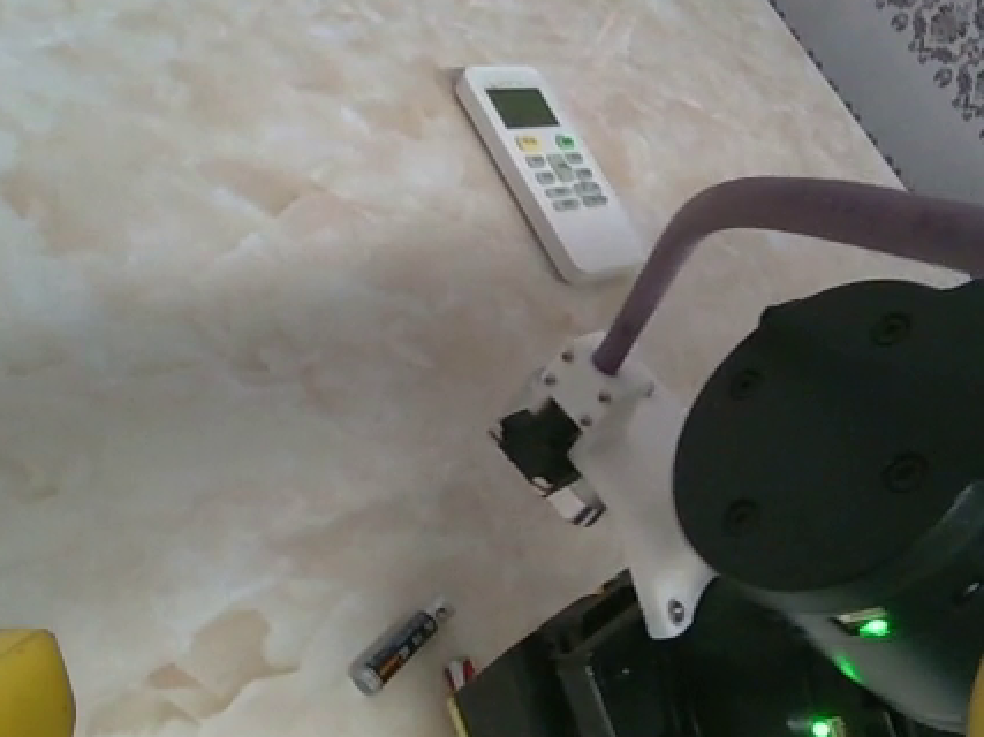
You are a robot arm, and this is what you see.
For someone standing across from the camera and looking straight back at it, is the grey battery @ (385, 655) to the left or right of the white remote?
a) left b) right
b
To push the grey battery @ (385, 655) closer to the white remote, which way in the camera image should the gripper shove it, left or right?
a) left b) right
b
